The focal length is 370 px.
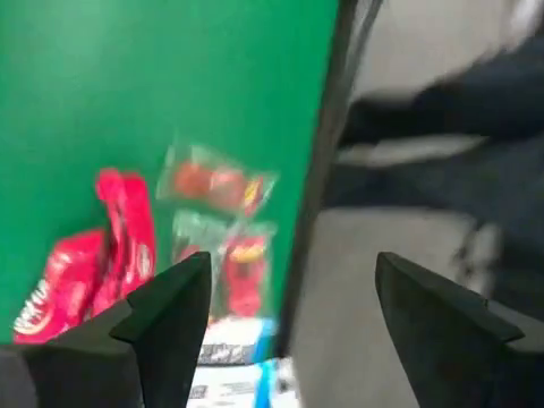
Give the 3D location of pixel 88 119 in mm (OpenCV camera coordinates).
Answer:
(-96, -44, 189)

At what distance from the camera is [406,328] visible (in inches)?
3.48

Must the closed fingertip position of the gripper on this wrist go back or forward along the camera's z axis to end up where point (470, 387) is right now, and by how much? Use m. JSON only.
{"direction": "back", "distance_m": 0.043}

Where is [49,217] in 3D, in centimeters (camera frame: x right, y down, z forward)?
(-11.5, 0.7, 18.6)

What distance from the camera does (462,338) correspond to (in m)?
0.068

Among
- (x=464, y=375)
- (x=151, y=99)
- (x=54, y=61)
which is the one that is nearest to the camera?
(x=464, y=375)

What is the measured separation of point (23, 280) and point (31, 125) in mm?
79

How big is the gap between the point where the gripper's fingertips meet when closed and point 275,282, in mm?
151

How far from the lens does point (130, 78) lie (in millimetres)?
196

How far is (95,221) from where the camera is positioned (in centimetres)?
19.6

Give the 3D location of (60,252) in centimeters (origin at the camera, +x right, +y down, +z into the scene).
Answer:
(-10.4, 2.4, 17.7)

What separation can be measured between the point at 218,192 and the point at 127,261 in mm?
69

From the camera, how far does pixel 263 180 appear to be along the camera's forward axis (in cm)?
24.3

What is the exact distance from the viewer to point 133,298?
73 millimetres

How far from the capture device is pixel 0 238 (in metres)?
0.177

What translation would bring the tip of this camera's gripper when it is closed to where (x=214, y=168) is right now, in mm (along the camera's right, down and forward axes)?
(-43, -42, 115)

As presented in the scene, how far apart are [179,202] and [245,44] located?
0.104 m

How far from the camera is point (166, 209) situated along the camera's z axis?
0.214 metres

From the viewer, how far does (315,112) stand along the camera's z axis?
0.256 meters

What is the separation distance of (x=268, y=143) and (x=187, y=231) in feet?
0.253

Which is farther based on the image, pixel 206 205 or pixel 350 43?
pixel 350 43

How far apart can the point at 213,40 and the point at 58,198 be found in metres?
0.124

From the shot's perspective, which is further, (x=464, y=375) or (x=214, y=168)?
(x=214, y=168)

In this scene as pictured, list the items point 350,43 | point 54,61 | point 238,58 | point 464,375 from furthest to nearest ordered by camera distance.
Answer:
point 350,43, point 238,58, point 54,61, point 464,375

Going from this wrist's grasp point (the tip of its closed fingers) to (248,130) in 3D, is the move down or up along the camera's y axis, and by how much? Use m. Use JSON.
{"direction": "up", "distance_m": 0.066}

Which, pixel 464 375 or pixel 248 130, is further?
pixel 248 130

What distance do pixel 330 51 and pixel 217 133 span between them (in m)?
0.100
